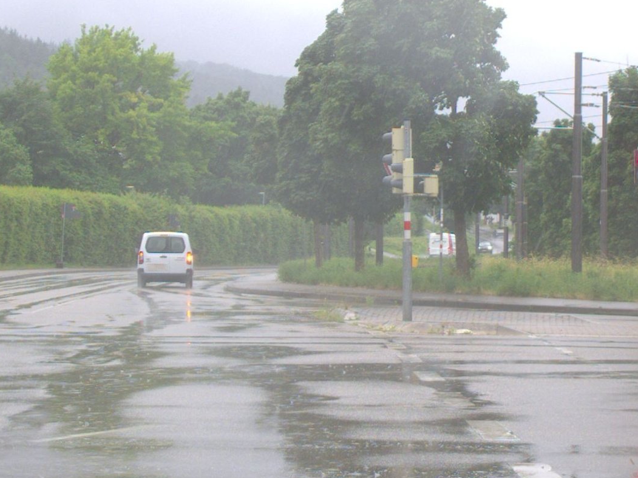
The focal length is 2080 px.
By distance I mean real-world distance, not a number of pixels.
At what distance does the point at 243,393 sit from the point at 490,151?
110 ft

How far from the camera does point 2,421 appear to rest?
16.2 m

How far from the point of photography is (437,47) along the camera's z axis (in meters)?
52.6

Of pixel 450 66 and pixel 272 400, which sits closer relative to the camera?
pixel 272 400

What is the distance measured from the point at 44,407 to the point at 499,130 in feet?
116

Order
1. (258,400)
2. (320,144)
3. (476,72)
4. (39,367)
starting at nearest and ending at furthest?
1. (258,400)
2. (39,367)
3. (476,72)
4. (320,144)

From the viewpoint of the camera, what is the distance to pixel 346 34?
2541 inches

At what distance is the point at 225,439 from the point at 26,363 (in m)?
8.56

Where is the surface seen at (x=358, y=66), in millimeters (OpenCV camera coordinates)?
(1012, -4371, 53121)

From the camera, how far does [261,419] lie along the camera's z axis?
16.6m

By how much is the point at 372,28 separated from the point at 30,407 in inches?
1449

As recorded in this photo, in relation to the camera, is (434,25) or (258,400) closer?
(258,400)

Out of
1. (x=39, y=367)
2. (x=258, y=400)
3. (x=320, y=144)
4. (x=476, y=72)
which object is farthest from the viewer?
(x=320, y=144)

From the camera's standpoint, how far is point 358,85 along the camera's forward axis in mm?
52950

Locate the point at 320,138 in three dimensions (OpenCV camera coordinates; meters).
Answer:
(0.04, -3.07, 63.74)

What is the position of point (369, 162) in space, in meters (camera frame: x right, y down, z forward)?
(1.31, -1.97, 54.23)

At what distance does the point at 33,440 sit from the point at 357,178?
4941 centimetres

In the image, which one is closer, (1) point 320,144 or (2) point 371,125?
(2) point 371,125

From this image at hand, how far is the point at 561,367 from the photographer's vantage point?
2276 centimetres

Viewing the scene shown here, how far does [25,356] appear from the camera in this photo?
80.0ft

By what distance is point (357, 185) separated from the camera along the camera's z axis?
63.5 m

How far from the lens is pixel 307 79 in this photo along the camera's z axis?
65.1m

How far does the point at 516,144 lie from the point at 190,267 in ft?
54.2
